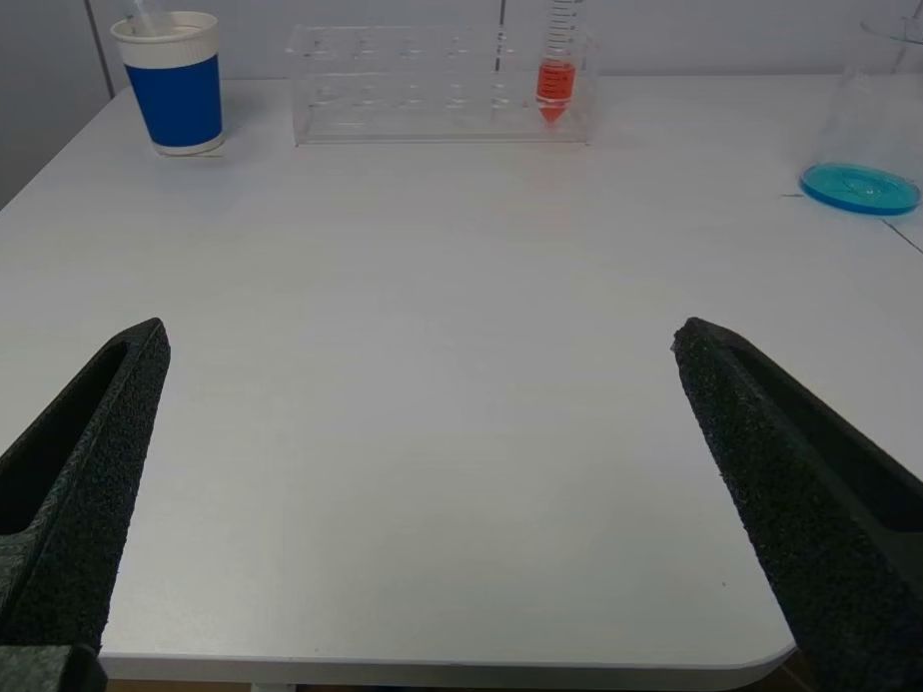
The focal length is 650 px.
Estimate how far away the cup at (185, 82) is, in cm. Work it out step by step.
Physical size: about 6.5 cm
Endpoints: (132, 86), (219, 80)
Size in the image = sqrt((219 - 132)^2 + (86 - 80)^2) = 87 px
Distance = focal length * physical size / size in the image = 650 * 6.5 / 87 = 48.6 cm
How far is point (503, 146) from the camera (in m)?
0.507
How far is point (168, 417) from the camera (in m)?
0.296
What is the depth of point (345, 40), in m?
0.585
